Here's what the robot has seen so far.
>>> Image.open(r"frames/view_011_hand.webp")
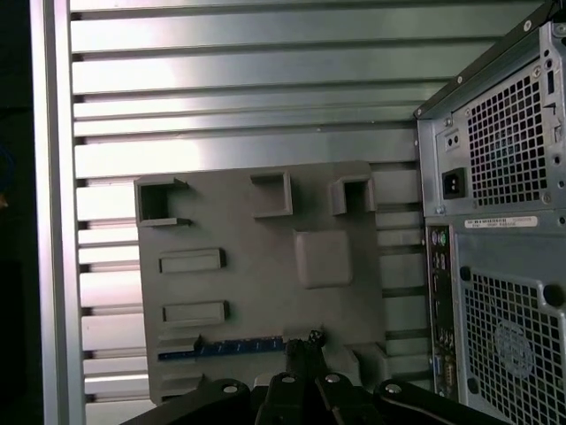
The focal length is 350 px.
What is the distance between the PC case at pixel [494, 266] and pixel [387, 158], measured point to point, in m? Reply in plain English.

0.145 meters

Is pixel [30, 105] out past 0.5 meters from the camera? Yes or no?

yes

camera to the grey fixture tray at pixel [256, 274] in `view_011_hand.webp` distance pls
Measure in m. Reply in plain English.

The grey fixture tray at pixel [256, 274] in `view_011_hand.webp` sits about 0.318 meters away.

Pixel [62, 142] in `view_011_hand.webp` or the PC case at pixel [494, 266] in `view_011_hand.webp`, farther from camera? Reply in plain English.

I'd go with pixel [62, 142] in `view_011_hand.webp`.

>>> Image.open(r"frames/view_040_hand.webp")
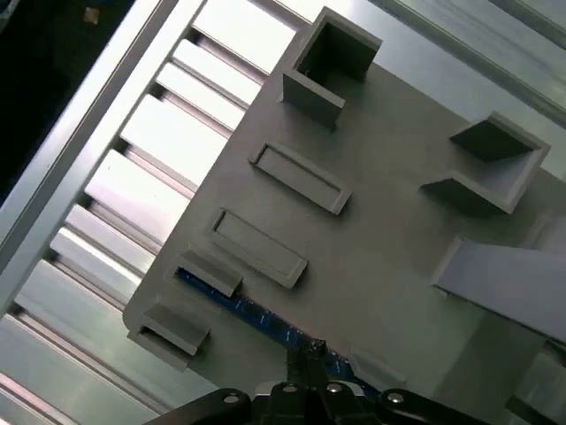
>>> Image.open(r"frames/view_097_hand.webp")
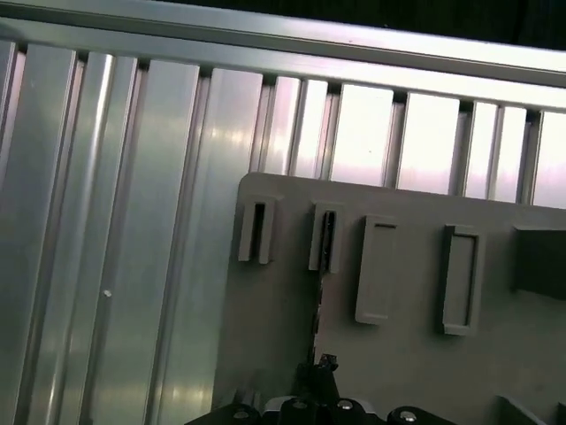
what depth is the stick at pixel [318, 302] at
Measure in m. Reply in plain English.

Roughly 0.184 meters.

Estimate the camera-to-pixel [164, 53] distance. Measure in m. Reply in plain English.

The camera is 0.208 meters from pixel [164, 53].

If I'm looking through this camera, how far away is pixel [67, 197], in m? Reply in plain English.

About 0.208 meters from the camera.

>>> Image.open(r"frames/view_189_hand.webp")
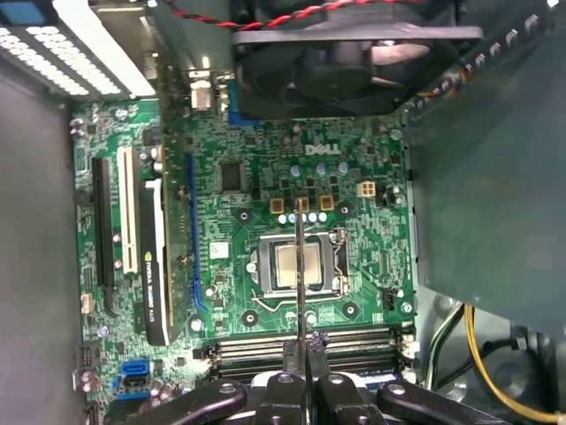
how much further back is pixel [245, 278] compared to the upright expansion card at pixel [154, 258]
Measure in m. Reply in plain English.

About 0.074 meters further away.

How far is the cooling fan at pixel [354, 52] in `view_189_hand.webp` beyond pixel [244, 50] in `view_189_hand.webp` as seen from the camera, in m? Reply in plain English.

The cooling fan at pixel [354, 52] in `view_189_hand.webp` is farther by 0.026 meters.

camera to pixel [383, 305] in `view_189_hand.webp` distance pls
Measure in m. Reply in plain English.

It's 0.264 meters away.

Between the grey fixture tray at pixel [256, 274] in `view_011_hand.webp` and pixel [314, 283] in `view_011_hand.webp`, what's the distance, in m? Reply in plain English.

They're about 0.143 meters apart.

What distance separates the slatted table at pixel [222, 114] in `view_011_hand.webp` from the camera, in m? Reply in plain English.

Maybe 0.329 meters.

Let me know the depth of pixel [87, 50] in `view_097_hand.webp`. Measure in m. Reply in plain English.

Looks like 0.209 meters.

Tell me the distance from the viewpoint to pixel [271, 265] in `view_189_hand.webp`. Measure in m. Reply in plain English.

0.254 meters or so.

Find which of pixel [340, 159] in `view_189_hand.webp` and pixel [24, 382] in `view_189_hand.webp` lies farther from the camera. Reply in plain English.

It would be pixel [340, 159] in `view_189_hand.webp`.

